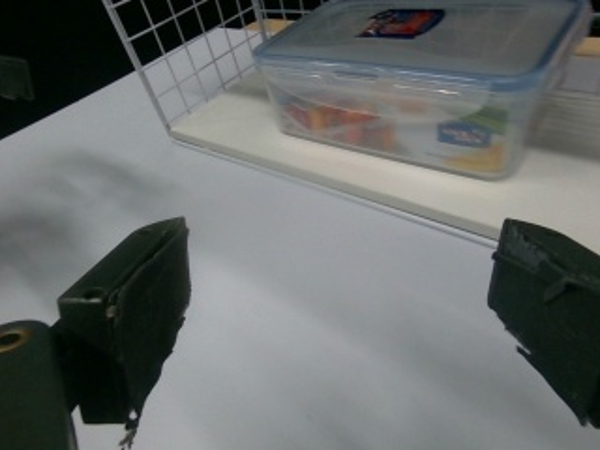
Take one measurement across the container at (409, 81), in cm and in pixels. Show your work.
Physical size ~ 17.8 cm
Opposite edges: (269, 89), (548, 89)
Size in the image = 548 - 269 = 279 px
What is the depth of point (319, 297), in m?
0.227
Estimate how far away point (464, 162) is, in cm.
24.6
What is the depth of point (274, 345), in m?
0.209
